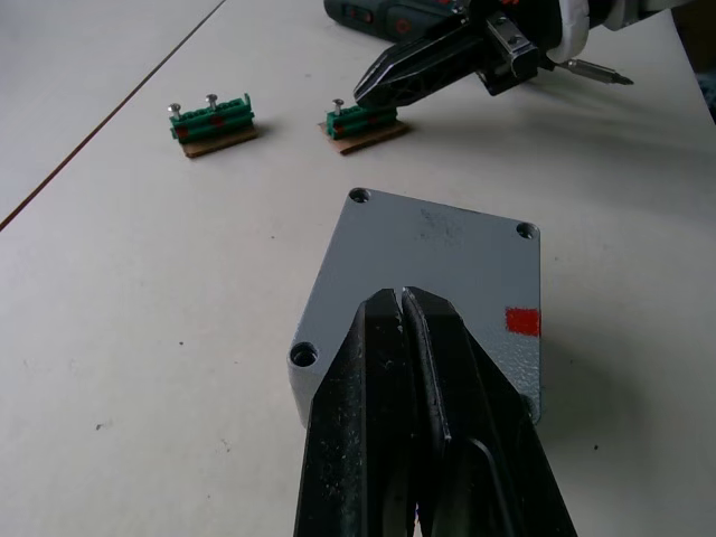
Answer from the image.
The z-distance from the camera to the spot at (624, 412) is 0.177 m.
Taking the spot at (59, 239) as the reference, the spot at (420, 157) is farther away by 0.048 m.
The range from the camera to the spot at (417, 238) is 0.154 m.
